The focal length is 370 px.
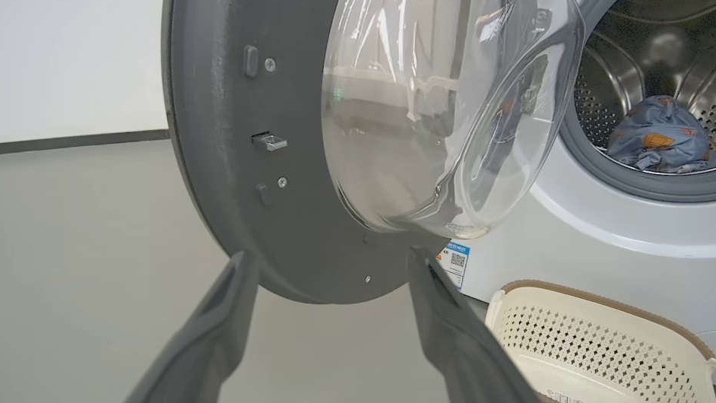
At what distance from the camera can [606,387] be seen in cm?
58.0

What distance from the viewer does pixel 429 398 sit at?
555 mm

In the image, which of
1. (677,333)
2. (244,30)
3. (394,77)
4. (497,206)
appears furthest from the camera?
(677,333)

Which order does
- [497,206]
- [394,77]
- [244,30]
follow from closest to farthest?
[244,30], [394,77], [497,206]

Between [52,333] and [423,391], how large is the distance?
63.2 cm

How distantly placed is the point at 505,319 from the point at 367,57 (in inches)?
20.27

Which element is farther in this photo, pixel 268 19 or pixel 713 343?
pixel 713 343

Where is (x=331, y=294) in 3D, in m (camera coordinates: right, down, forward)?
(-0.023, 0.082, 0.326)

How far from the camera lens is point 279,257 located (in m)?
0.257

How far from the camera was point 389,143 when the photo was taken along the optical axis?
0.258m

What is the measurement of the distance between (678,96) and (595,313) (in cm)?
45.0

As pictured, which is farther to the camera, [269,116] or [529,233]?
[529,233]

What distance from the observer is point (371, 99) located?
0.244 m

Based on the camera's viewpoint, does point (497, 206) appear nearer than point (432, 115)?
No

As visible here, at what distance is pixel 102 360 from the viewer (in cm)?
57.7

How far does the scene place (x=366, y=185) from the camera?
286 mm

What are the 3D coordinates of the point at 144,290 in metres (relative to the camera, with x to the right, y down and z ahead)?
(-0.419, 0.176, 0.711)

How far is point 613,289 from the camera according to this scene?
1.891ft

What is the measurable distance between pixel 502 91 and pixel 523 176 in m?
0.120

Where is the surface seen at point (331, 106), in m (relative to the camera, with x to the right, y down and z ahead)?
(-0.018, -0.064, 0.248)

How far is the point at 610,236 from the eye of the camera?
1.817ft

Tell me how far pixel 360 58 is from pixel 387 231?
6.75 inches

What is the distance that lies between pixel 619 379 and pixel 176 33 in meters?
0.723
